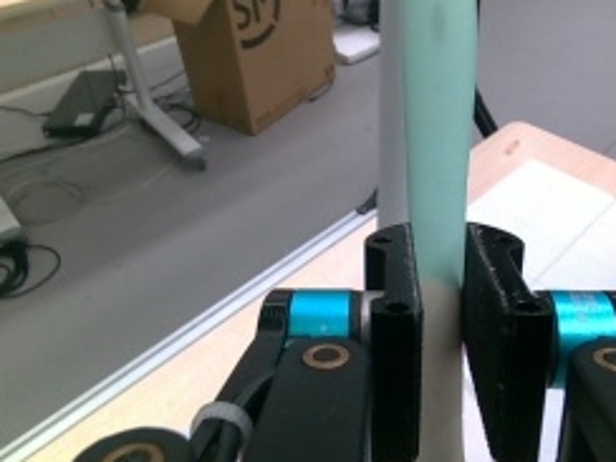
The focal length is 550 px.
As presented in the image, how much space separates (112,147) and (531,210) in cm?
172.7

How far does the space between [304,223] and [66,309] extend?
672mm

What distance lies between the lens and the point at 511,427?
0.244 feet

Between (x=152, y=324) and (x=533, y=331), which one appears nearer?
(x=533, y=331)

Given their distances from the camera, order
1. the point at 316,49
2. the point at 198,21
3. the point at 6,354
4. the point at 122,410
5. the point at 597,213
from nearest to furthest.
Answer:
1. the point at 122,410
2. the point at 597,213
3. the point at 6,354
4. the point at 198,21
5. the point at 316,49

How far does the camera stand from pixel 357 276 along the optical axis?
628 millimetres

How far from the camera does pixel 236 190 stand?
1.827 m

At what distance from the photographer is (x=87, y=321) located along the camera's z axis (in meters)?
1.475

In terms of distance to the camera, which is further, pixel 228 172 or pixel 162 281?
pixel 228 172

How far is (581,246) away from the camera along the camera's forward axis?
0.613 meters

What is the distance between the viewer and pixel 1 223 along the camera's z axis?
1.684m

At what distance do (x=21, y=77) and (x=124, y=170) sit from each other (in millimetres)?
394

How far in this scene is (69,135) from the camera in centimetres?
213.9

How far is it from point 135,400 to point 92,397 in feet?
2.816

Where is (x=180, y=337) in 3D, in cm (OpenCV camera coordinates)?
(-30.8, 26.3, 140.7)

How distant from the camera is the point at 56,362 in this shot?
1393 millimetres

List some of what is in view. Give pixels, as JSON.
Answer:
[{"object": "handle", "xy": [440, 132]}]

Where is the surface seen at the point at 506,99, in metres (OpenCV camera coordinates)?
(0.785, -0.521, 2.091)
